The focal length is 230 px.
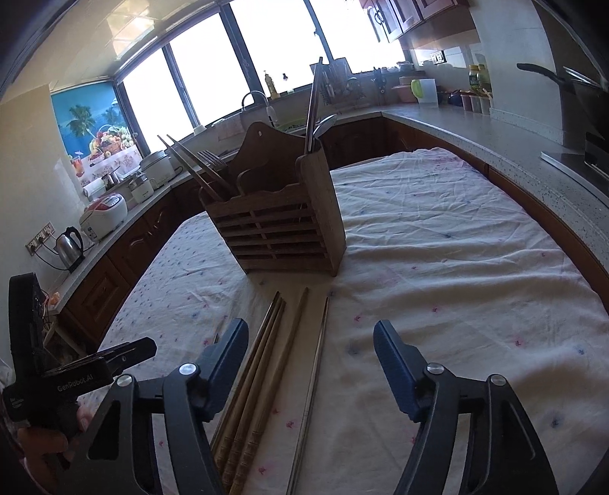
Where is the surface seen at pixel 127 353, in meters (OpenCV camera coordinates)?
(-0.150, 0.076, 0.138)

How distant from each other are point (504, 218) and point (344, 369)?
0.963 feet

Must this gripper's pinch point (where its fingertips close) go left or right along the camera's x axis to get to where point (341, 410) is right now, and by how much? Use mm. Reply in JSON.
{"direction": "right", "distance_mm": 23}

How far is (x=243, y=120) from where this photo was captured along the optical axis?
155.4cm

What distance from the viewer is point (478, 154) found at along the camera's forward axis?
1.136ft

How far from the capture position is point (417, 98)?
0.863 metres

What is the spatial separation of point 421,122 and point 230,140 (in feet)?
5.117

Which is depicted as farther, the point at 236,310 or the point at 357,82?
the point at 357,82

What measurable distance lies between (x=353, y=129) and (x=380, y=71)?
2.000 ft

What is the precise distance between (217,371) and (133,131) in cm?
273.6

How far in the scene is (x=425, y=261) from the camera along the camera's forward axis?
0.241m

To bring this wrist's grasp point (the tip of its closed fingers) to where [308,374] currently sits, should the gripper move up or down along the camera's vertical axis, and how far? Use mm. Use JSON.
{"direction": "down", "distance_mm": 61}

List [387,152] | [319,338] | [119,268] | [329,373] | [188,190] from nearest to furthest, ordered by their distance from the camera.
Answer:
[329,373]
[319,338]
[119,268]
[387,152]
[188,190]

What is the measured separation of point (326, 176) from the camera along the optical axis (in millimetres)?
245

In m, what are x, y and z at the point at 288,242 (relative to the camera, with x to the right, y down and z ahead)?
(-0.024, -0.022, 0.269)

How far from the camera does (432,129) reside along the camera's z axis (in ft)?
1.731

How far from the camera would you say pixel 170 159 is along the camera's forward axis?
1.746 metres

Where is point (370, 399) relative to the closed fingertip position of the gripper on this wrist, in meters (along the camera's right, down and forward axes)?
(0.046, 0.069, 0.023)

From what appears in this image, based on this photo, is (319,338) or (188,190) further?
(188,190)

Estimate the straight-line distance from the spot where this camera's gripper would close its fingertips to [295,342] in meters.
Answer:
0.099

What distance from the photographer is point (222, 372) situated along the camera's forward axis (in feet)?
0.258

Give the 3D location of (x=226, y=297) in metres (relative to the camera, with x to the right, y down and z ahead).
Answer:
(-0.113, 0.049, 0.304)

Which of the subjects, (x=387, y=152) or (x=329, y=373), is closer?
(x=329, y=373)

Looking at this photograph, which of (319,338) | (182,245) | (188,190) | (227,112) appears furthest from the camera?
(227,112)

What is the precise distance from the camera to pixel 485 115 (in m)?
0.574

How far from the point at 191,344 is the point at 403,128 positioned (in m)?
1.009

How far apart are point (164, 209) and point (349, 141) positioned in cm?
122.0
